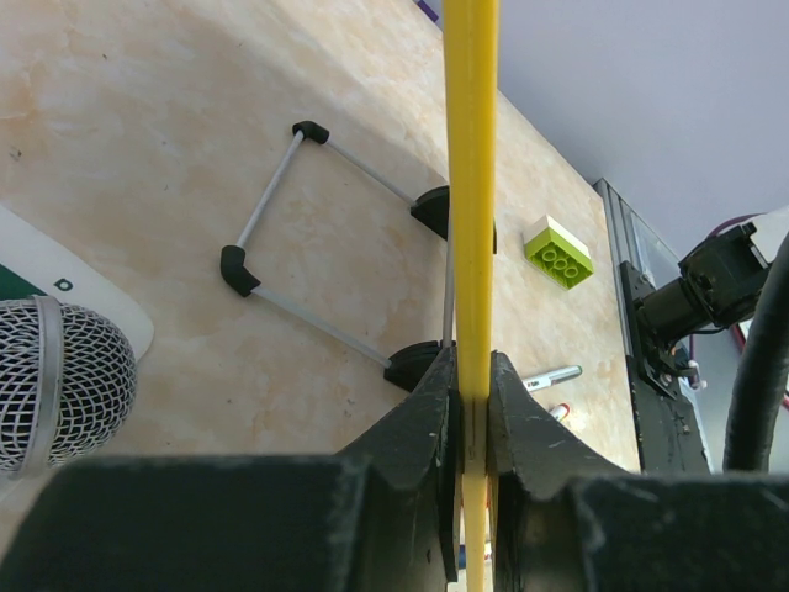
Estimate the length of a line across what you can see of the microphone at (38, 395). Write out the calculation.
True size ≈ 4.6 cm
Endpoints: (38, 296), (38, 471)
Apparent size = 471 - 296 = 175 px
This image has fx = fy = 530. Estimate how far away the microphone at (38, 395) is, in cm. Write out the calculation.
Distance from the camera = focal length · true size / apparent size = 530 · 4.6 / 175 = 13.9 cm
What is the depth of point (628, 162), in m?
0.824
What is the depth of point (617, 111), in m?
0.773
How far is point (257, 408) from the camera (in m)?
0.226
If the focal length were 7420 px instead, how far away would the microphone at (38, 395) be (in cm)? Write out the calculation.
Distance from the camera = focal length · true size / apparent size = 7420 · 4.6 / 175 = 195.0 cm
